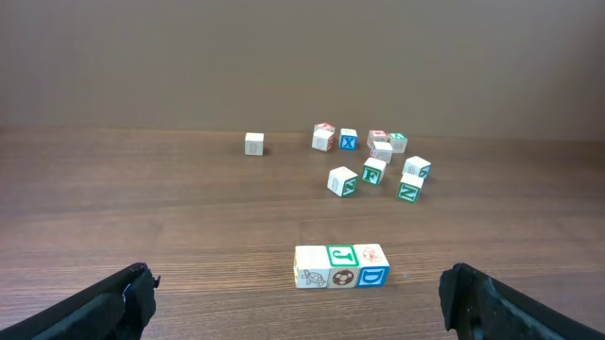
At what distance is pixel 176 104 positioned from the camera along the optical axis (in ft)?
1.915

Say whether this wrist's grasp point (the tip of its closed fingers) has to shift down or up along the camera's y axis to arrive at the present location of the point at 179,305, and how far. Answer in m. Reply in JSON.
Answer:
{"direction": "down", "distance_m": 0.088}

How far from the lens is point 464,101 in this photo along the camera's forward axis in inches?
26.30

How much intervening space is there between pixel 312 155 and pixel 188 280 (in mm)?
323

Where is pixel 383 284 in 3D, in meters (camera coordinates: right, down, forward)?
(0.082, 0.117, 0.315)

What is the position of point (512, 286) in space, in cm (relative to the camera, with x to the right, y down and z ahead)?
(22.8, 12.6, 33.2)

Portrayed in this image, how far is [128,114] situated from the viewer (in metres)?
0.582

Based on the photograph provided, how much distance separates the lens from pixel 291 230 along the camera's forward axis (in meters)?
0.376

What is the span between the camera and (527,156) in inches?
25.51

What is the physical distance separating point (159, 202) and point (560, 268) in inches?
19.81

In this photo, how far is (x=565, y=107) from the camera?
710 millimetres

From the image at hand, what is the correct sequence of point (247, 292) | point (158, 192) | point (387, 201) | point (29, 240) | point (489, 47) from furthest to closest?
point (489, 47) > point (387, 201) > point (158, 192) > point (29, 240) > point (247, 292)

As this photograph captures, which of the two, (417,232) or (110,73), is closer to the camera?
(417,232)

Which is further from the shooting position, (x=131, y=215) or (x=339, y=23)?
(x=339, y=23)

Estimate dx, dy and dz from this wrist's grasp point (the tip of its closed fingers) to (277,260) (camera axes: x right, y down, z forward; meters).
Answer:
(-0.028, 0.063, 0.238)

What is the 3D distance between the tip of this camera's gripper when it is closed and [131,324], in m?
0.049

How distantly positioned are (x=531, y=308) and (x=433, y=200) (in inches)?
16.78

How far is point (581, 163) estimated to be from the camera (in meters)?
0.638

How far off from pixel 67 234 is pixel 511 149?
2.641ft

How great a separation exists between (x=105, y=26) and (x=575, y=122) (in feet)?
3.345

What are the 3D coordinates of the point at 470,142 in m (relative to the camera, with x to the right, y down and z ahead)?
(0.376, -0.065, 0.690)

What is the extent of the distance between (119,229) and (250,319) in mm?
196

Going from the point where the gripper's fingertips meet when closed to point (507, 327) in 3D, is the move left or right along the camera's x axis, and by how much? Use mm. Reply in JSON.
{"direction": "right", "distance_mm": 48}

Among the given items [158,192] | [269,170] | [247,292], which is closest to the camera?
[247,292]

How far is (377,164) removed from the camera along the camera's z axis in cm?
48.7

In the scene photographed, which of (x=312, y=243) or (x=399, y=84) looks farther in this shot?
(x=399, y=84)

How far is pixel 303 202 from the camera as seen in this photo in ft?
1.410
